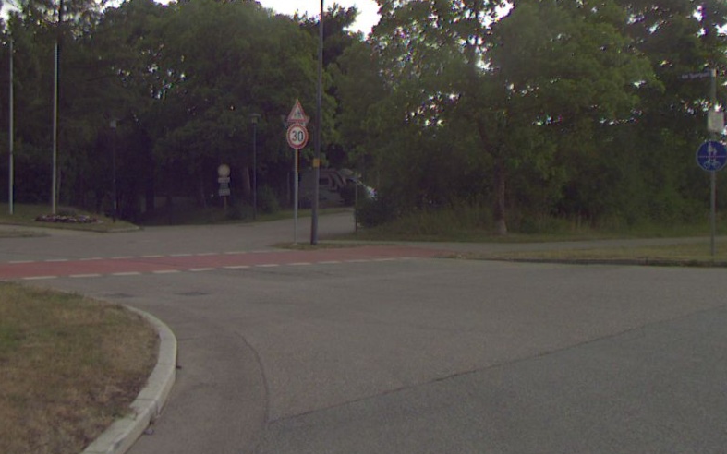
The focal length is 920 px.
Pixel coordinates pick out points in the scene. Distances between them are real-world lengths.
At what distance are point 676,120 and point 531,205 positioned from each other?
22.3ft

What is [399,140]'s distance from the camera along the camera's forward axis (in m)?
29.6

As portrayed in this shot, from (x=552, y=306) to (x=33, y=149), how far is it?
28976 millimetres

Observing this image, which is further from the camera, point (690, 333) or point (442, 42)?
point (442, 42)

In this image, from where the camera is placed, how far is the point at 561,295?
40.0ft

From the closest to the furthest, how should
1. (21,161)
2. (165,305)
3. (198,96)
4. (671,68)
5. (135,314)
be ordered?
1. (135,314)
2. (165,305)
3. (671,68)
4. (21,161)
5. (198,96)

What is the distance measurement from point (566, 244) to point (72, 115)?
23660mm

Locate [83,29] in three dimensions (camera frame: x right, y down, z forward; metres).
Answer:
(-12.62, -8.64, 39.84)

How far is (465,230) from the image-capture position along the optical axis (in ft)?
90.6

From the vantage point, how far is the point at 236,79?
51.2 m

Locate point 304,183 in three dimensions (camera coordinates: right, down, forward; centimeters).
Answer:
(-474, -334, 7259)

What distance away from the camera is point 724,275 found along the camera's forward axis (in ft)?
49.7

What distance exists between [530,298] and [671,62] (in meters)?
23.5

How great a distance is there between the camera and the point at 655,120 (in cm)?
3398

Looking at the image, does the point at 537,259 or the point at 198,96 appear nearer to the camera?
the point at 537,259

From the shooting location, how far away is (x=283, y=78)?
46306mm

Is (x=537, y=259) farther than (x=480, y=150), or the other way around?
(x=480, y=150)

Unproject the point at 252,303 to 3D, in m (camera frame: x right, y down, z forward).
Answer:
(-1.36, 0.90, 11.18)

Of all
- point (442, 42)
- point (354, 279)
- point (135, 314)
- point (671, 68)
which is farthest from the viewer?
point (671, 68)

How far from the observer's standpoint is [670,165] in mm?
32858

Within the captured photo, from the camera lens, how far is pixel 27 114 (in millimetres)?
37275

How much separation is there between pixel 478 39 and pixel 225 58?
2461 cm

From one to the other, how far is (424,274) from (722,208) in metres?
22.7
